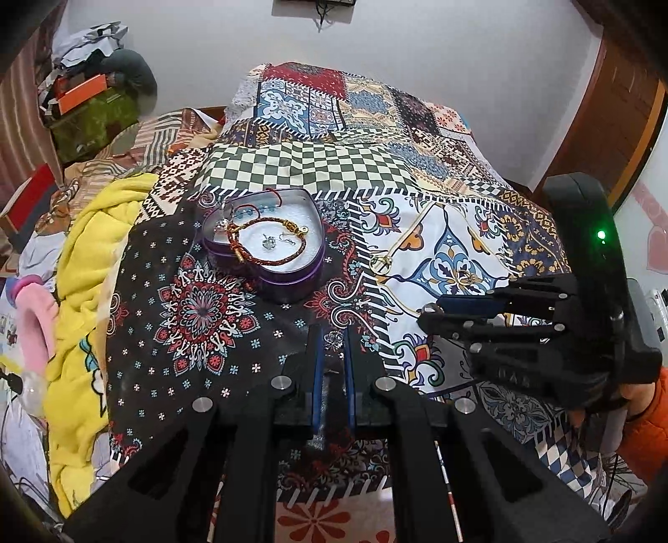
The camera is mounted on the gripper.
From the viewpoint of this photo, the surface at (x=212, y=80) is 1041 mm away.
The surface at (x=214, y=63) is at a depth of 955 mm.
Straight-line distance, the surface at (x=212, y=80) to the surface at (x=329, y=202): 1446 mm.
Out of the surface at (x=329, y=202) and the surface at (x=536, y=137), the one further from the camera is the surface at (x=536, y=137).
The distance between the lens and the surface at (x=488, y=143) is 1515 mm.
